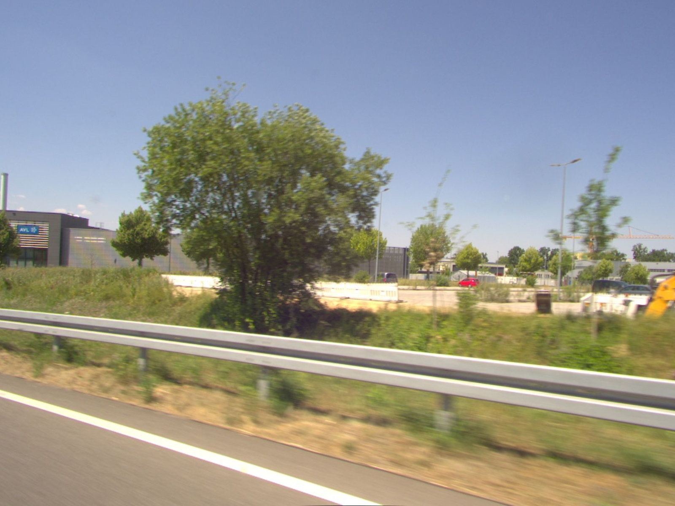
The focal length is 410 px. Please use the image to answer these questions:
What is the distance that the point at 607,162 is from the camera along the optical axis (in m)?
10.4

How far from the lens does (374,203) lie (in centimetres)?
1398

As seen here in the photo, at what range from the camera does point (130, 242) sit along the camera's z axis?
6491cm

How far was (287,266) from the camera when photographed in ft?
49.4

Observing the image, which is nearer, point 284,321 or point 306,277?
point 284,321

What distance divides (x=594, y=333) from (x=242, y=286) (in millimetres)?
10773

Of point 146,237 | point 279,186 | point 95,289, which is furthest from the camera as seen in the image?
point 146,237

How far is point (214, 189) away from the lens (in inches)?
570

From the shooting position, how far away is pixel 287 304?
13589 millimetres

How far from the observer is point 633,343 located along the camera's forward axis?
9818mm

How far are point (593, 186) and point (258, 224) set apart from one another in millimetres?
9531

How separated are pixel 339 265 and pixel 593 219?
282 inches

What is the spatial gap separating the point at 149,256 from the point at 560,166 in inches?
2428

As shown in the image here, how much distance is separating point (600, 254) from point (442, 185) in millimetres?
4689

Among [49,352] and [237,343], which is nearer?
[49,352]

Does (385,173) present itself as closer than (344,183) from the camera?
No

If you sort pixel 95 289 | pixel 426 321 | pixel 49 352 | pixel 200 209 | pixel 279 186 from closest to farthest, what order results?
pixel 49 352
pixel 426 321
pixel 200 209
pixel 279 186
pixel 95 289

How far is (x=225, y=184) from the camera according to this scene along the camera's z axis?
1425 cm

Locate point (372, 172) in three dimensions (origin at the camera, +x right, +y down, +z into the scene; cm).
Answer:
(123, -272, 1459)

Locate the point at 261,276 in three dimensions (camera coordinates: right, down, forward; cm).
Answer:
(-252, 76, 1383)

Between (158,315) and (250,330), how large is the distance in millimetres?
6148

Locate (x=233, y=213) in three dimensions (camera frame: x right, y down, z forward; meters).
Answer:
(-3.88, -1.40, 15.72)

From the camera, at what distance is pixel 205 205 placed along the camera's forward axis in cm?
1408
